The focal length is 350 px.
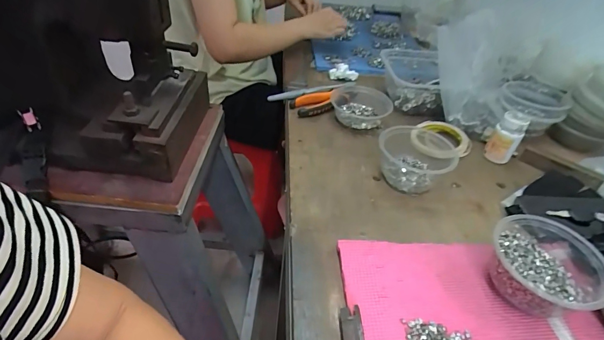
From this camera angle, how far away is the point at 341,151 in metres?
0.591

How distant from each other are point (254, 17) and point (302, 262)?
2.666 ft

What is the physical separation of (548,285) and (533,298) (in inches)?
0.86

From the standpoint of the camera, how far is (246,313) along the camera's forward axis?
3.035ft

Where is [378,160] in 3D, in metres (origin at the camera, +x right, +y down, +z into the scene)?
(0.127, -0.016, 0.578)

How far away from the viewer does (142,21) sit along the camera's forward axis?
0.490m

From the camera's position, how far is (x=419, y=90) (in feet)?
2.218

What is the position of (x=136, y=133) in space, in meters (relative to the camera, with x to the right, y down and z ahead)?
(-0.239, -0.053, 0.504)

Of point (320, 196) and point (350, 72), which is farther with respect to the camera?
point (350, 72)

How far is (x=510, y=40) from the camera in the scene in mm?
655

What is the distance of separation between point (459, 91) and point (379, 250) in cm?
37.4

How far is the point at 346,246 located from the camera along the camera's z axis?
0.432 metres

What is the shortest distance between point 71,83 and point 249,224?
21.75 inches

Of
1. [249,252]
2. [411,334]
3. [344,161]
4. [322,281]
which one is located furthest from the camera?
[249,252]

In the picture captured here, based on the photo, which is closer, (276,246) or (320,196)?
(320,196)

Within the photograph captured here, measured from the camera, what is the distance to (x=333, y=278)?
0.410 meters

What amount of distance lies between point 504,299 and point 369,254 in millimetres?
156

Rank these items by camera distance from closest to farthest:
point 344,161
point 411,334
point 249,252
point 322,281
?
point 411,334, point 322,281, point 344,161, point 249,252

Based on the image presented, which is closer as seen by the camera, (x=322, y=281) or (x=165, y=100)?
(x=322, y=281)

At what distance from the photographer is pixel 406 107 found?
691mm

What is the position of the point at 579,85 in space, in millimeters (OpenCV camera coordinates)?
(501, -153, 631)

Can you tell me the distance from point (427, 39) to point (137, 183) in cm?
80.6

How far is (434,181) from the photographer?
1.782ft
